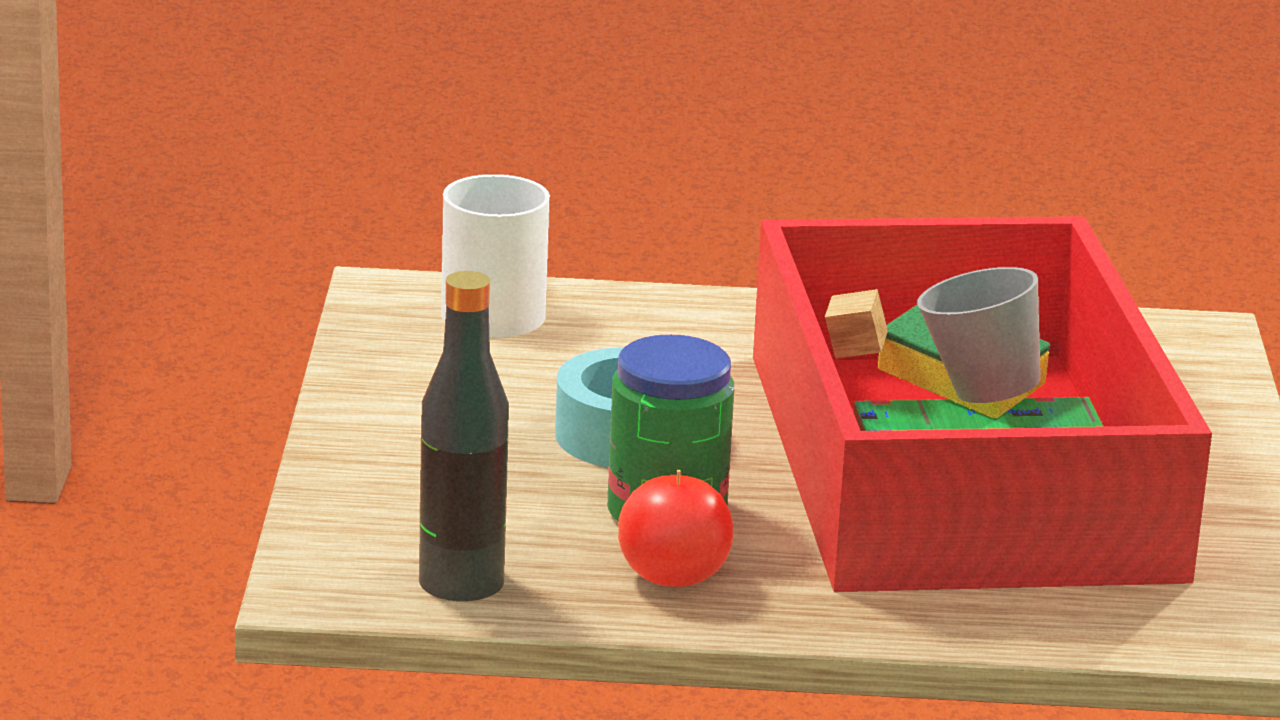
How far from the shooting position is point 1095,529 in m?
2.447

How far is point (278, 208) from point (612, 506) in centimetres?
237.2

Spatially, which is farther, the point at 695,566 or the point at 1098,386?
the point at 1098,386

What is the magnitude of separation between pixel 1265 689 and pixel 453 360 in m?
0.594

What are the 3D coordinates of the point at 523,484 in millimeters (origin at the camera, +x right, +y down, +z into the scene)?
(-86, 92, 2571)

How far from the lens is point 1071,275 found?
9.037 ft

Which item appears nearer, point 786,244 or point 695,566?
point 695,566

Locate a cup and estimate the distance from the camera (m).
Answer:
(986, 332), 2.501 m

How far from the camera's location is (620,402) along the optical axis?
2.475 meters

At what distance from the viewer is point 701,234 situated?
4796 millimetres

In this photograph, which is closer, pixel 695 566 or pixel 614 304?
pixel 695 566

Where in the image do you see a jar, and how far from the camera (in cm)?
(670,415), 245.5 cm

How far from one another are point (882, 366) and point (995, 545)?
250 mm

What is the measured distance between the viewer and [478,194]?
111.33 inches

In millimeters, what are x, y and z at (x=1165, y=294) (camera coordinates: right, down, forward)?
(706, -88, 4678)

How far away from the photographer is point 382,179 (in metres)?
4.925

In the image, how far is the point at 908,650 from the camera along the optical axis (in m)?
2.375

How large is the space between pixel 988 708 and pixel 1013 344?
1.246m

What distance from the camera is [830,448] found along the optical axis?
2447 millimetres
